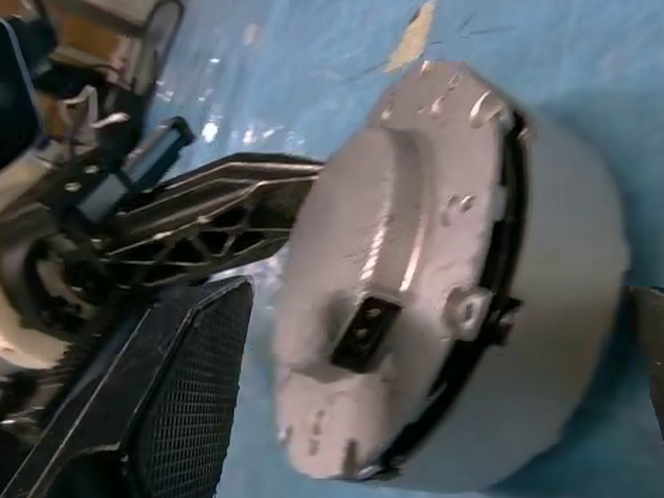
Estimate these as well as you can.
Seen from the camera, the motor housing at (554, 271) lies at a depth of 0.090 metres.
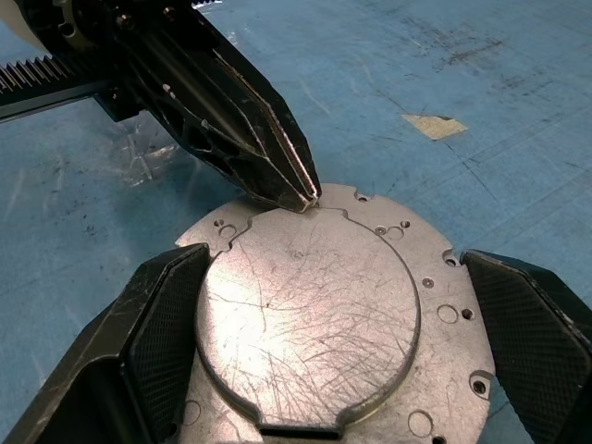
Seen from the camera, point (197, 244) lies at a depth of 0.096 metres.
